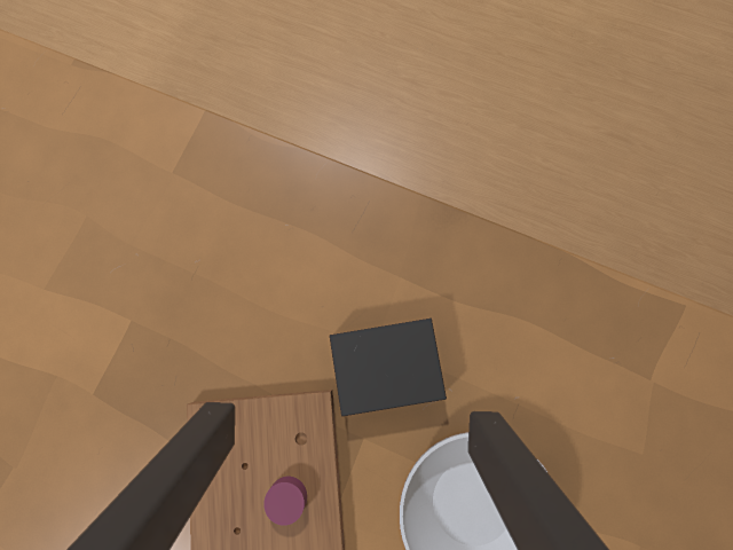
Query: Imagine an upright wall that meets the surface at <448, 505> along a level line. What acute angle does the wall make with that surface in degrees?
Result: Approx. 90°.
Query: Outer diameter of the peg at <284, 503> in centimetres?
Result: Approx. 3 centimeters.
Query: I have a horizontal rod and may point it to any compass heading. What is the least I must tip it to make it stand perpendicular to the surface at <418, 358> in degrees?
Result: Approx. 90°.
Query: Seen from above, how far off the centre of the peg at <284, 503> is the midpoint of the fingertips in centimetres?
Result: Approx. 9 centimeters.
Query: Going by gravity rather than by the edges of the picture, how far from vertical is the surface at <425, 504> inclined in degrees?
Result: Approx. 60°.
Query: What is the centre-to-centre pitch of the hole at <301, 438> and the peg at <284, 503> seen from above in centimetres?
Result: Approx. 4 centimeters.
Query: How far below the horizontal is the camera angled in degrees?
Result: Approx. 82°.
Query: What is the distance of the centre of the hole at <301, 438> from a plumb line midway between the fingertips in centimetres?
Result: Approx. 5 centimeters.
